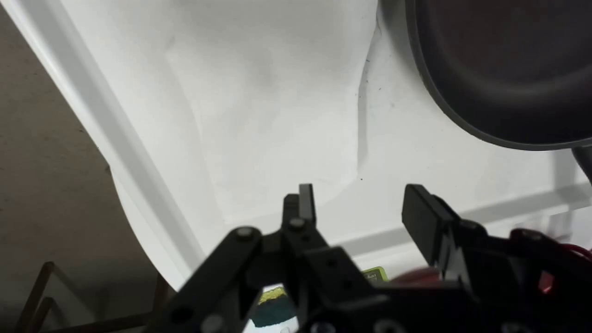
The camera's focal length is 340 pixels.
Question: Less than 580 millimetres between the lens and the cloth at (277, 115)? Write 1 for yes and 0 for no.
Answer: 1

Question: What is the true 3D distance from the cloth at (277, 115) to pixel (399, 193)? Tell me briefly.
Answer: Estimated: 175 millimetres.

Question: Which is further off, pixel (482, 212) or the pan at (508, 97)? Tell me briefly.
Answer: I'd go with pixel (482, 212).

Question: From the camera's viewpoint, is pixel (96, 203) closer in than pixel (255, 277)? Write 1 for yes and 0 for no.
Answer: 0

